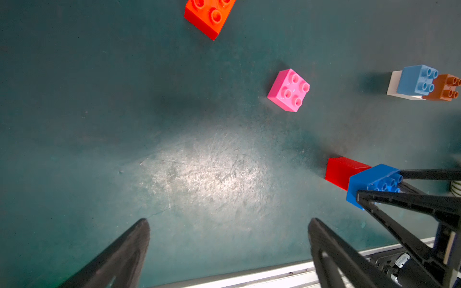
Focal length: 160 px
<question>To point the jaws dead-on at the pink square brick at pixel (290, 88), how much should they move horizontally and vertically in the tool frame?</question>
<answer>0.064 meters right and 0.058 meters up</answer>
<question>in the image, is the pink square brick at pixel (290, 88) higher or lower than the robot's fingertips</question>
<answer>higher</answer>
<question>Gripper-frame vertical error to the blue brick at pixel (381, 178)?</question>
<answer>0.026 meters down</answer>
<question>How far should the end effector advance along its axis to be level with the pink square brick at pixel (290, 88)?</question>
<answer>0.111 meters</answer>
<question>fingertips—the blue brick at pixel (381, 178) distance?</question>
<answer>0.187 meters</answer>
